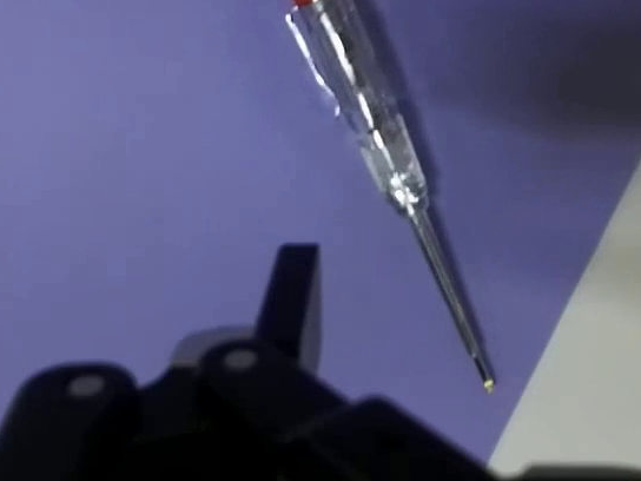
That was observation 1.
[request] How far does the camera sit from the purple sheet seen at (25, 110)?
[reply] 10.5 inches.
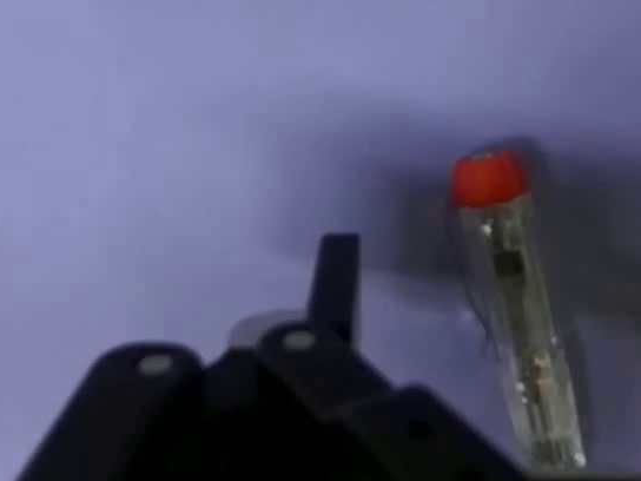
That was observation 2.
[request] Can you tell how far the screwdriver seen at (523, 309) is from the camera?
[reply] 7.0 inches.
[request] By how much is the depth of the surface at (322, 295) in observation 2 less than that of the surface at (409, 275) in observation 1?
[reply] 5.3 inches.
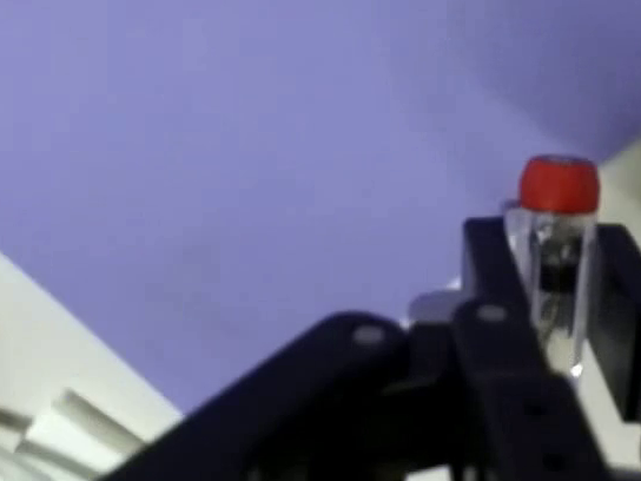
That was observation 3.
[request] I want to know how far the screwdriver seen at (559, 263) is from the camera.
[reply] 6.4 inches.
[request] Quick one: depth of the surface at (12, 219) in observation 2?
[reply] 7.7 inches.
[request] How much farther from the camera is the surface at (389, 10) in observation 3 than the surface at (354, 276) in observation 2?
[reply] 3.6 inches.
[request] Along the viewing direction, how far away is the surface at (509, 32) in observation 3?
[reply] 9.1 inches.
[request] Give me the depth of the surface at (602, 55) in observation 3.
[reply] 9.0 inches.
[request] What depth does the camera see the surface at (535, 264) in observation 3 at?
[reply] 6.4 inches.
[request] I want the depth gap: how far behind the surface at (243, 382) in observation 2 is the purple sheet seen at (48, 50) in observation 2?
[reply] 2.4 inches.
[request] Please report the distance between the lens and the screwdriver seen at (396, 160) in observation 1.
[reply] 9.8 inches.
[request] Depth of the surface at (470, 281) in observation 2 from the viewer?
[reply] 7.2 inches.
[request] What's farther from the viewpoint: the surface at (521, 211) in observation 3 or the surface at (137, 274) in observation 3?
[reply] The surface at (137, 274) in observation 3.
